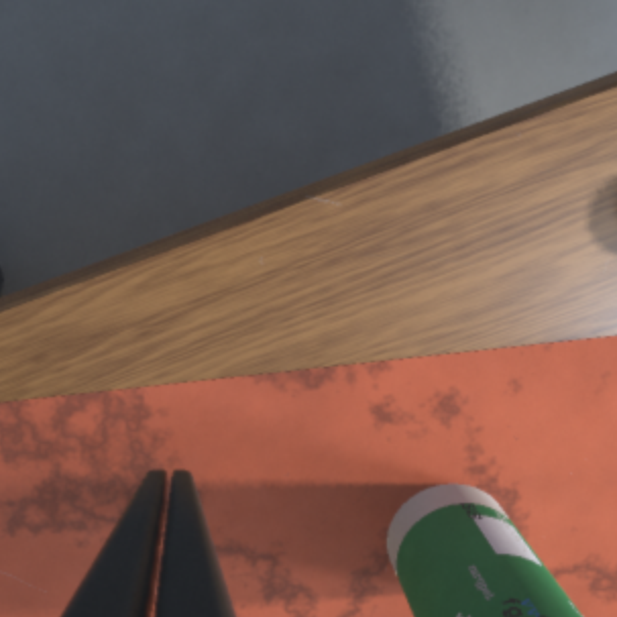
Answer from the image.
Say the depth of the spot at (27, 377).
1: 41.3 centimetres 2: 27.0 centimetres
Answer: 2
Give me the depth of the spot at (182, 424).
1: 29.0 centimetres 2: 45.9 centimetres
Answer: 1
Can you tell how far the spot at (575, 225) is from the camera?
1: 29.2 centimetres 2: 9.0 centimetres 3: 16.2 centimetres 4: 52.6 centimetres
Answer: 1
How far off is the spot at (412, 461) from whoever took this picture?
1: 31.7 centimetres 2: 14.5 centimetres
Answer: 1
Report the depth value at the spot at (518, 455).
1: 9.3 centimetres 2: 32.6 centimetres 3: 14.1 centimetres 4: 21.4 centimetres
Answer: 2
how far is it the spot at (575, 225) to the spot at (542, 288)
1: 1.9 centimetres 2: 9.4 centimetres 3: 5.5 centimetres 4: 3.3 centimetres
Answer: 4
